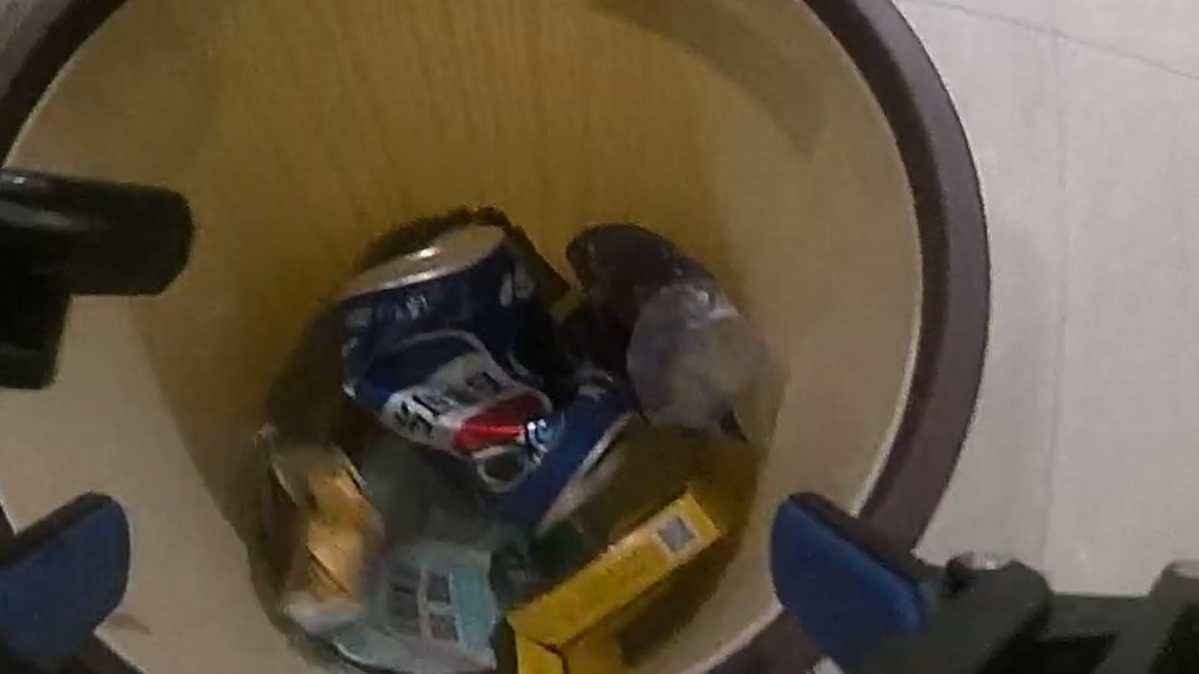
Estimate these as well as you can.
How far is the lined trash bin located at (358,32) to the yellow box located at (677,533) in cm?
19.8 centimeters

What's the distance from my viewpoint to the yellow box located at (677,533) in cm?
32.5 centimeters

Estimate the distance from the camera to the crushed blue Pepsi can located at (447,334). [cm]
33.3 centimeters

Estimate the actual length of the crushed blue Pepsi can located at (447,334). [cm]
10.4 centimeters

